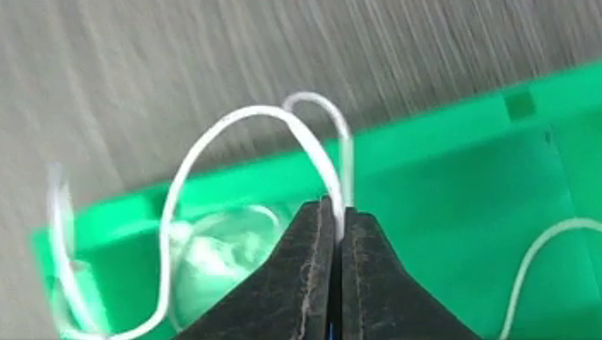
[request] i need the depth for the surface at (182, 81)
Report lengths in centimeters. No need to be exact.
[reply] 26 centimeters
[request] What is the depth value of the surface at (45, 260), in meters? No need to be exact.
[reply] 0.23 meters
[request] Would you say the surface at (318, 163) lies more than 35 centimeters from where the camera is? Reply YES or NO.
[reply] NO
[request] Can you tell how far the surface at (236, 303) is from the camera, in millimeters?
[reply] 96 millimeters
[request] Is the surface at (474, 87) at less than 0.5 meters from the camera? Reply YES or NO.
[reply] YES
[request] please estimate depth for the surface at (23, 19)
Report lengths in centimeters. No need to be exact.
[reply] 26 centimeters
